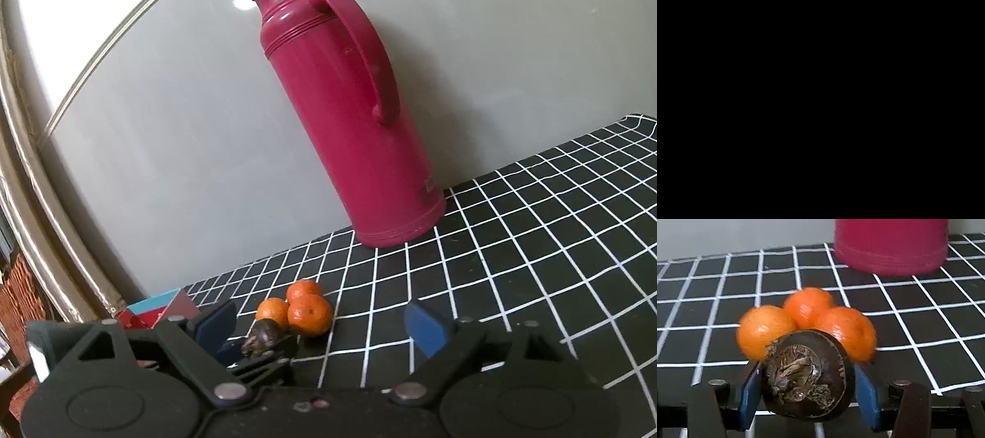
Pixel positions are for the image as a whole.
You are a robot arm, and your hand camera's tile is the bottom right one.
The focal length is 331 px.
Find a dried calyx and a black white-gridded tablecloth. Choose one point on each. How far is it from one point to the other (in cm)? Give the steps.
Dried calyx: at (806, 381), depth ≈ 12.7 cm
Black white-gridded tablecloth: at (963, 319), depth ≈ 25.6 cm
Gap in the image plane ≈ 13.2 cm
Depth gap = 25.6 − 12.7 = 12.9 cm
Straight-line distance = √(gap in the image plane² + depth gap²) = √(13.2² + 12.9²) = 18.5 cm
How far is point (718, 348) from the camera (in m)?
0.240
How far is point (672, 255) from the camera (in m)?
0.426
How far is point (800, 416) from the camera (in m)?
0.125
